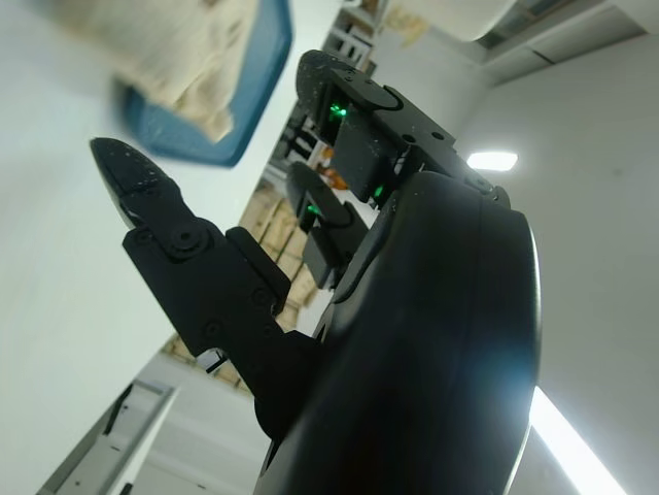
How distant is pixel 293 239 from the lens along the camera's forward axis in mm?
3309

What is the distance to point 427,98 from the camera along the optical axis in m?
4.460

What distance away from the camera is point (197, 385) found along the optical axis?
10.624ft

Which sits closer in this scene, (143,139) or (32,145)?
(32,145)

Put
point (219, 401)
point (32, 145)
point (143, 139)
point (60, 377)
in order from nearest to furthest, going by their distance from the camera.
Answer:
1. point (32, 145)
2. point (143, 139)
3. point (60, 377)
4. point (219, 401)

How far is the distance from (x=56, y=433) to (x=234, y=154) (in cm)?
36.3

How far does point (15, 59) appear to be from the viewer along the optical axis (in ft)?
0.347

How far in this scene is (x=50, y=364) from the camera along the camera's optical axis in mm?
239

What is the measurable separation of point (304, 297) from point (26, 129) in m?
3.459

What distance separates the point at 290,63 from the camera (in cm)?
44.1

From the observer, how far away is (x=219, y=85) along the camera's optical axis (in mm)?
187

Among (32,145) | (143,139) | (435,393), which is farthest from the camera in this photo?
(143,139)

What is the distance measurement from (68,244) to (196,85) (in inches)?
4.88

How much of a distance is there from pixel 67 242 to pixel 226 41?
15.1 centimetres

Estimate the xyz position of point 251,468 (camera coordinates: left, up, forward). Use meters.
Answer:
(0.727, -2.404, 3.294)

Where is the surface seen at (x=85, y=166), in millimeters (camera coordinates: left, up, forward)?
(130, 43, 170)

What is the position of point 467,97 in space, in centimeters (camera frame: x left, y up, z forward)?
(-219.0, 215.8, 455.6)

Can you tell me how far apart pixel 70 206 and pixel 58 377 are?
18.5 centimetres

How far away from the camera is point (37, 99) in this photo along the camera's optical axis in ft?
0.404

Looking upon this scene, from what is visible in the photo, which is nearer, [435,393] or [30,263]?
[435,393]

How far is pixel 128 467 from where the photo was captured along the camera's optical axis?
1.143 metres

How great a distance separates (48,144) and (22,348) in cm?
14.1

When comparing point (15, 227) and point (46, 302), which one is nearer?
point (15, 227)
